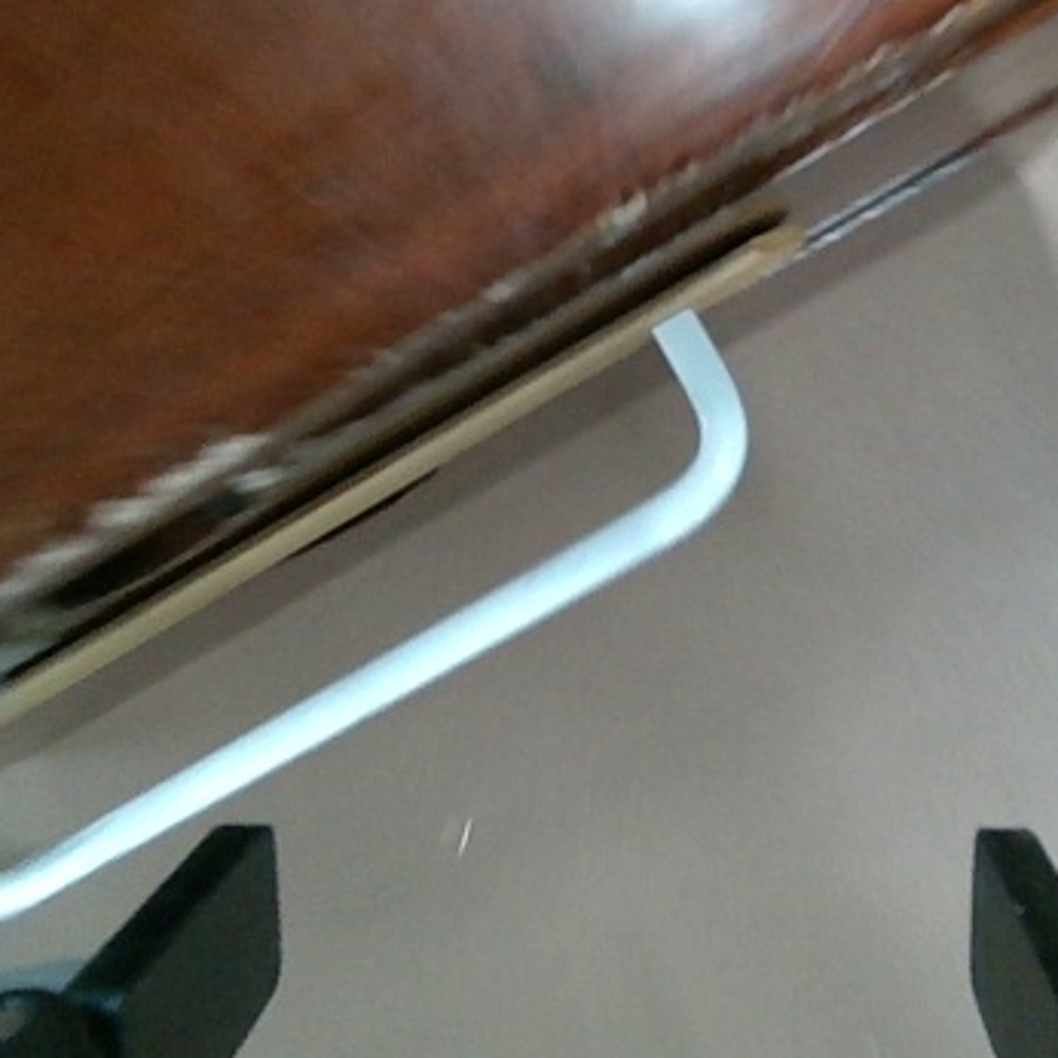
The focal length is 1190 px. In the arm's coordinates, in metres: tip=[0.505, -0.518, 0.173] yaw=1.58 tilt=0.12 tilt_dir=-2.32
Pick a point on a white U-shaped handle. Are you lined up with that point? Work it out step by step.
White U-shaped handle: pixel (368, 695)
Going straight down, the gripper lands at: (717, 652)
Offset right in the picture ≈ -0.048 m
Offset up in the picture ≈ 0.020 m (as if seen from straight overhead; perspective puts the point's pixel below the landing spot)
Picture right, in the arm's axes = (cos(yaw), sin(yaw)) = (cos(1.58), sin(1.58)) = (-0.009, 1.000)
Picture up, in the arm's axes = (-sin(yaw), cos(yaw)) = (-1.000, -0.009)
Move = offset right · picture right + offset up · picture up = -0.048 · (-0.009, 1.000) + 0.020 · (-1.000, -0.009) = (-0.020, -0.048) m
Goal = tip + move = (0.505, -0.518) + (-0.020, -0.048) = (0.485, -0.566) m
Length of the move = √((-0.020)² + (-0.048)²) = 0.052 m
Lined up (within 0.02 m)? 0.052 ≥ 0.02, so no
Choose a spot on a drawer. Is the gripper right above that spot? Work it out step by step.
Drawer: pixel (322, 499)
Going straight down, the gripper lands at: (717, 652)
Offset right in the picture ≈ -0.047 m
Offset up in the picture ≈ 0.054 m
Picture right, in the arm's axes = (cos(yaw), sin(yaw)) = (cos(1.58), sin(1.58)) = (-0.009, 1.000)
Picture up, in the arm's axes = (-sin(yaw), cos(yaw)) = (-1.000, -0.009)
Move = offset right · picture right + offset up · picture up = -0.047 · (-0.009, 1.000) + 0.054 · (-1.000, -0.009) = (-0.054, -0.047) m
Goal = tip + move = (0.505, -0.518) + (-0.054, -0.047) = (0.451, -0.565) m
Length of the move = √((-0.054)² + (-0.047)²) = 0.072 m
Lined up (within 0.02 m)? 0.072 ≥ 0.02, so no
